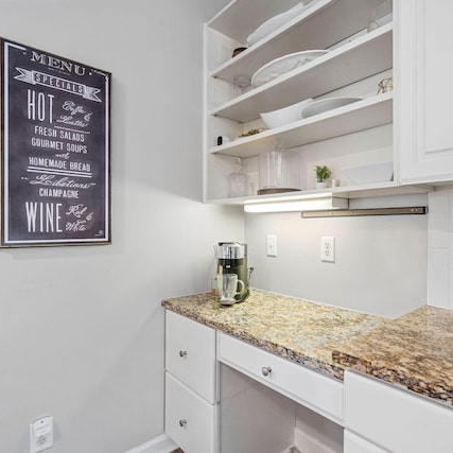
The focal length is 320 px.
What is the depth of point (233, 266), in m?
1.645
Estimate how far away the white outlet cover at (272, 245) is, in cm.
187.1
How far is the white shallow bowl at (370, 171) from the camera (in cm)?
120.3
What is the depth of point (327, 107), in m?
1.340
